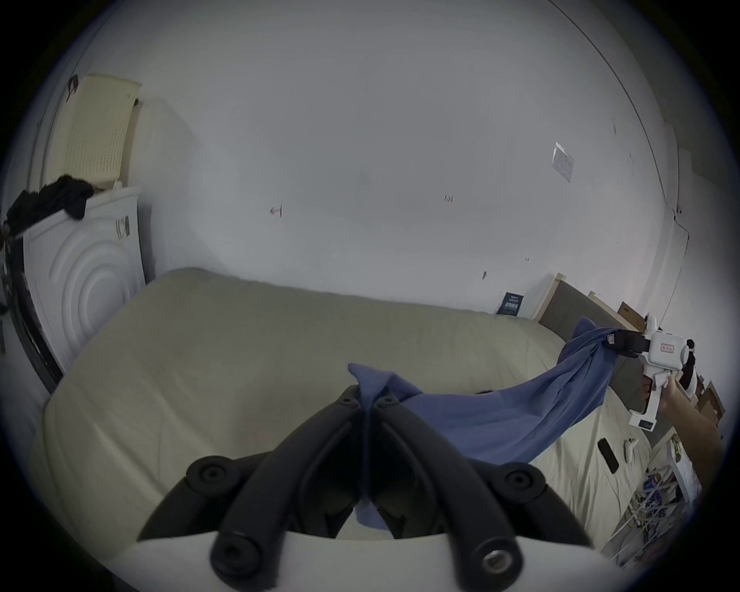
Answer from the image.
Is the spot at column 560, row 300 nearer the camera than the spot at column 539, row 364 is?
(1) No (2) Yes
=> (1) No
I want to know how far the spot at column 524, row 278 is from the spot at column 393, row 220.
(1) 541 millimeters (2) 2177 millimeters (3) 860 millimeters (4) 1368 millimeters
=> (3) 860 millimeters
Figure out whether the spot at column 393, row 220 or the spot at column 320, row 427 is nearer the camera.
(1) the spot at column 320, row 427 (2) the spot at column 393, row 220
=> (1) the spot at column 320, row 427
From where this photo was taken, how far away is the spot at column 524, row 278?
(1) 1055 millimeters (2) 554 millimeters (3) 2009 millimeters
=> (1) 1055 millimeters
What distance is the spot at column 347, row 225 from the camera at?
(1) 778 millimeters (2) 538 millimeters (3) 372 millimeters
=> (1) 778 millimeters
